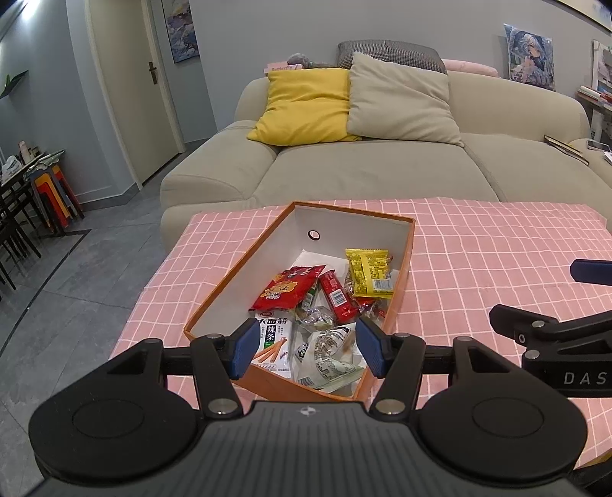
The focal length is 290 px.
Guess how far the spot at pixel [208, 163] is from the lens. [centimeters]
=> Around 86 centimeters.
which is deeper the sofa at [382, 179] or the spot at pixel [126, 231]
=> The spot at pixel [126, 231].
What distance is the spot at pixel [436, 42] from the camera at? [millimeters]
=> Around 1025 millimeters.
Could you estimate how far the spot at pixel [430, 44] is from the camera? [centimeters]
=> Around 104 centimeters.
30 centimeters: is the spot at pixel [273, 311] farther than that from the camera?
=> Yes.
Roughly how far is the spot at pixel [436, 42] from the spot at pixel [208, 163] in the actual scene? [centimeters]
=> Around 125 centimeters.
